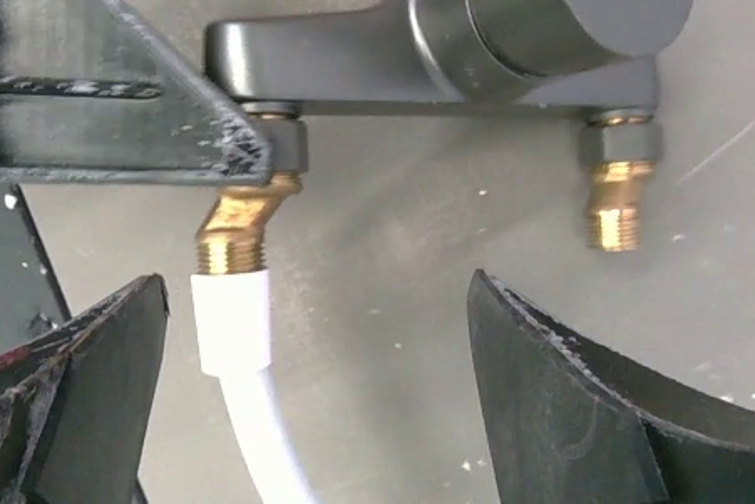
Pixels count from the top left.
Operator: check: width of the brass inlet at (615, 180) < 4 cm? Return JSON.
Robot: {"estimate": true}
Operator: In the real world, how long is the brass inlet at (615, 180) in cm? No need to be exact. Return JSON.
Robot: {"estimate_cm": 3}
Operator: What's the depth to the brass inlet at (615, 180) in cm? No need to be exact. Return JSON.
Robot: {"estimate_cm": 25}
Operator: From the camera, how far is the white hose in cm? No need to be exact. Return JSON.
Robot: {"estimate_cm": 18}
